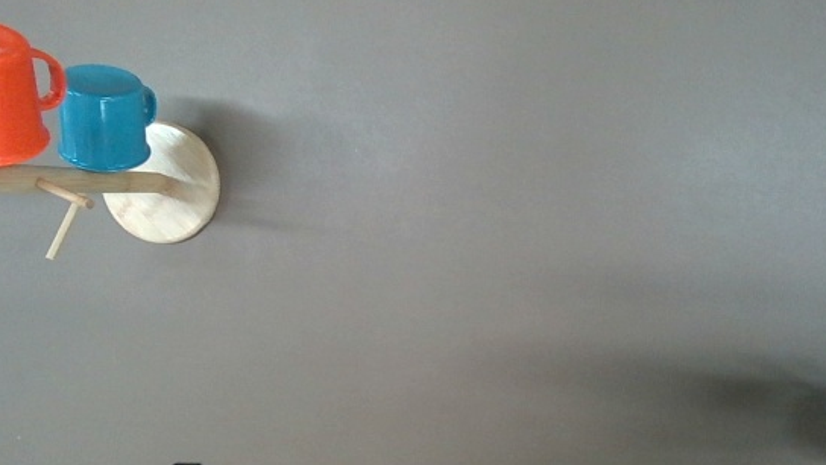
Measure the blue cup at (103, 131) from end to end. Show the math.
Real span: about 9.1 cm
Endpoints: (98, 170), (114, 66)
Span in the image = sqrt((114 - 98)^2 + (170 - 66)^2) = 105 px
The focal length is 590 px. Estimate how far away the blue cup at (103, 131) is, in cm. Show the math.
Distance from the camera = focal length * real span / span in the image = 590 * 9.1 / 105 = 51.1 cm
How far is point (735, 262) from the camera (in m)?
0.61
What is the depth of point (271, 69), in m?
0.62
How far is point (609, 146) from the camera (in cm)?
60.5
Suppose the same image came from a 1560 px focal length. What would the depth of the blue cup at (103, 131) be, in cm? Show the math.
Distance from the camera = focal length * real span / span in the image = 1560 * 9.1 / 105 = 135.2 cm
